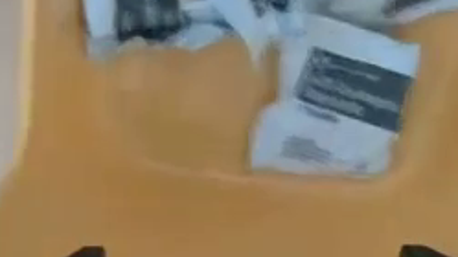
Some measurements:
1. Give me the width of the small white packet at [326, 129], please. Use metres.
0.040 metres
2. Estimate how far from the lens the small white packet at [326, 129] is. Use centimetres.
19.4 centimetres
